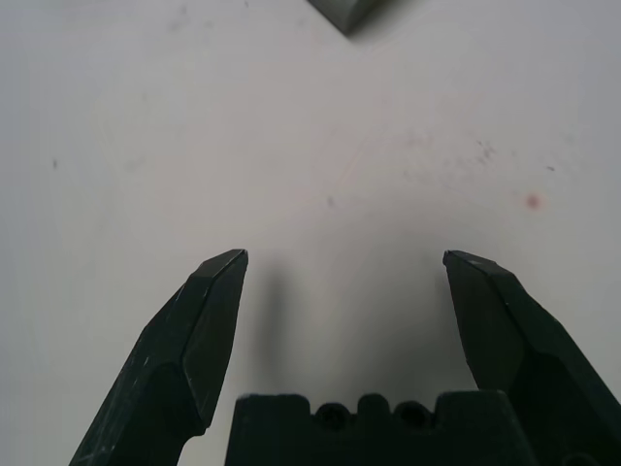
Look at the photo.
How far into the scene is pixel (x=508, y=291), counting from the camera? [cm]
9.4
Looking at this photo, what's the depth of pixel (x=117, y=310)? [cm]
14.7
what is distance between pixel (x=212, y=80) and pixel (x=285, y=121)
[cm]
3.5
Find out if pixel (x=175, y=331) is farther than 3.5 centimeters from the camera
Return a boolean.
true
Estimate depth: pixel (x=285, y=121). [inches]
6.4
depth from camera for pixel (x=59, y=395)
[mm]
142
